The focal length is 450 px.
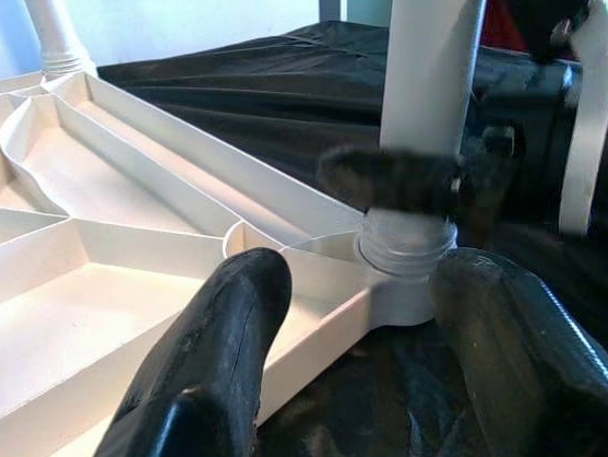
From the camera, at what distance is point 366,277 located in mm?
207

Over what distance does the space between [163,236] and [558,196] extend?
0.585ft

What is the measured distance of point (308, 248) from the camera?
0.22 m

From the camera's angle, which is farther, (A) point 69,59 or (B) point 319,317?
(A) point 69,59

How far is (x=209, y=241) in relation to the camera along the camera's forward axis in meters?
0.22

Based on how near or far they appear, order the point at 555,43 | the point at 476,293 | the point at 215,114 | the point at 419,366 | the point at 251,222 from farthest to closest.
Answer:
the point at 215,114, the point at 251,222, the point at 419,366, the point at 555,43, the point at 476,293

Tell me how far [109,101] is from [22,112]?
7.4 cm

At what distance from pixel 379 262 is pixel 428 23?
0.10m

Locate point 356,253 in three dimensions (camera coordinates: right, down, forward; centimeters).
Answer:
(2.5, 1.2, 21.3)

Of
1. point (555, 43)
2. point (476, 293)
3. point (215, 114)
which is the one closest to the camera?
point (476, 293)

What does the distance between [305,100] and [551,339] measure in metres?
0.42

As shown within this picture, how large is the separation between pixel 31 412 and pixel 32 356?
6.6cm

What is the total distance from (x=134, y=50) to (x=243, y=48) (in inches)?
5.91

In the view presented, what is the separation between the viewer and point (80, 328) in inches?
8.60

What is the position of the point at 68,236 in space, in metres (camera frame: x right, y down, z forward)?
(-0.123, 0.004, 0.240)

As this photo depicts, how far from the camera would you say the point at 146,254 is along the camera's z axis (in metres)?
0.24

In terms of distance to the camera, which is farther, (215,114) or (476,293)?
(215,114)

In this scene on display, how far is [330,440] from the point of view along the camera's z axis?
171mm

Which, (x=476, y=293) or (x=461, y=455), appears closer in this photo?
(x=476, y=293)

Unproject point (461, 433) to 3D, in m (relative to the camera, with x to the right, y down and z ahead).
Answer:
(0.061, 0.079, 0.171)

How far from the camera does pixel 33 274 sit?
235mm

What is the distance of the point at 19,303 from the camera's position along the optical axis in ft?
0.75

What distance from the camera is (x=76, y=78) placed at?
1.474 ft
